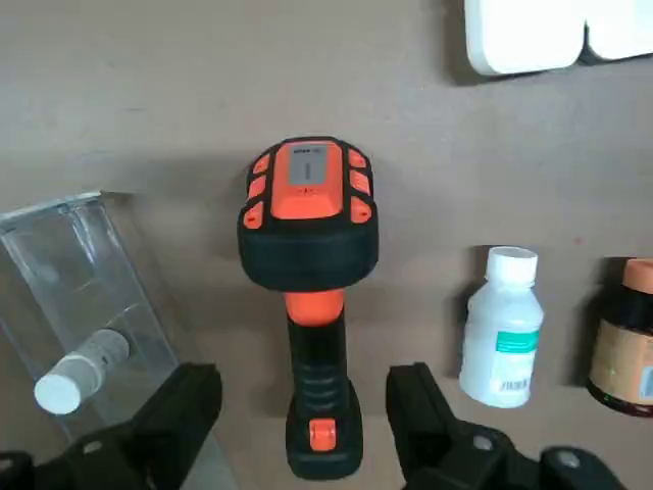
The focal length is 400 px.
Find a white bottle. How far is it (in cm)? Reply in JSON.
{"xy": [501, 328], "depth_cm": 24.3}
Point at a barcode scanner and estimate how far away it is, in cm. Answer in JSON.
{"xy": [310, 254], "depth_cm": 16.6}
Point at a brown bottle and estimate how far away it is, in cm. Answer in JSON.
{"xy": [623, 353], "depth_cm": 25.4}
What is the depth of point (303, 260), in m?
0.167
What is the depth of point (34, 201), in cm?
26.0
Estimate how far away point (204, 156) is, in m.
0.252
